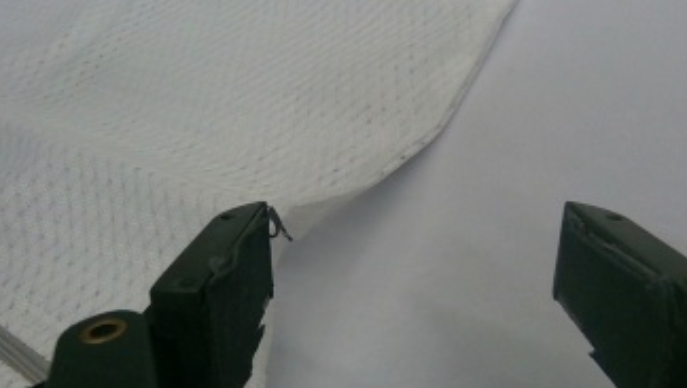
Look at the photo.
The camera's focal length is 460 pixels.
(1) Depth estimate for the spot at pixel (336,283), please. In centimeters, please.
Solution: Around 16.2cm.
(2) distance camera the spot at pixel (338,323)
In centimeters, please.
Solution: The camera is 15.4cm from the spot at pixel (338,323).
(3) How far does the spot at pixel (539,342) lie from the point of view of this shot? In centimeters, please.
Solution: I'd say 14.0cm.
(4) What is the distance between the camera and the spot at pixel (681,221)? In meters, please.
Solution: Close to 0.153m.
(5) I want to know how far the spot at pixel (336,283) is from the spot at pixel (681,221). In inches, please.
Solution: I get 4.9in.
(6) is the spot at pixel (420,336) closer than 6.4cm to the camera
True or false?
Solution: False.
